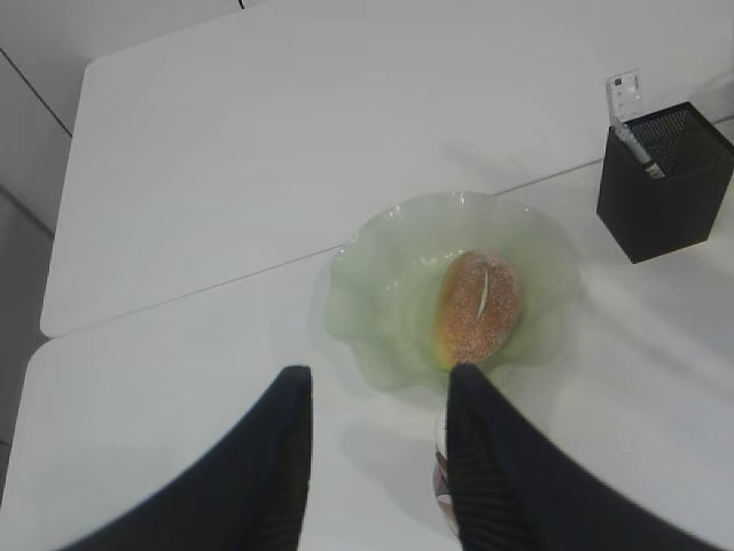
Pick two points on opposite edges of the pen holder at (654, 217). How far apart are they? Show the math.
Actual span ≈ 12.1 cm
Edges: (644, 117), (687, 244)
Span in the image = √((687 − 644)² + (244 − 117)²) = 134 px
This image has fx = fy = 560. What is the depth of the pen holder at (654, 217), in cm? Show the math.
Depth = focal length × actual span / span in the image = 560 × 12.1 / 134 = 50.6 cm
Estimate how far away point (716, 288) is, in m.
0.485
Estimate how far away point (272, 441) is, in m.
0.086
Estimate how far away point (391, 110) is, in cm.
73.6
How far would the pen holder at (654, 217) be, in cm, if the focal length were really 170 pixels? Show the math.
Depth = focal length × actual span / span in the image = 170 × 12.1 / 134 = 15.4 cm
